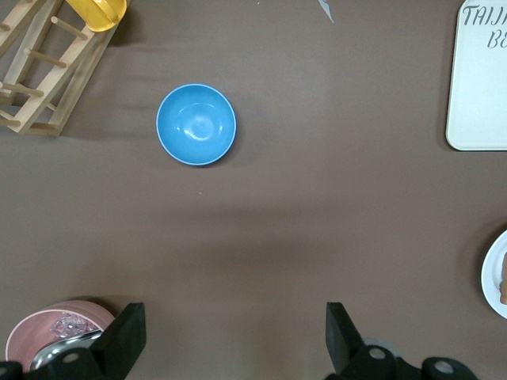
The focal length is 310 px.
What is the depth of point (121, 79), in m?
0.55
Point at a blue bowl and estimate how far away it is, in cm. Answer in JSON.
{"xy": [196, 124], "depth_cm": 54.7}
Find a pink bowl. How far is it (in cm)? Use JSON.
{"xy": [47, 332], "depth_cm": 60.2}
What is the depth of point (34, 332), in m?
0.58
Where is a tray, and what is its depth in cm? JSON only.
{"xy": [480, 87], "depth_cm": 54.7}
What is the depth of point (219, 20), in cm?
53.2
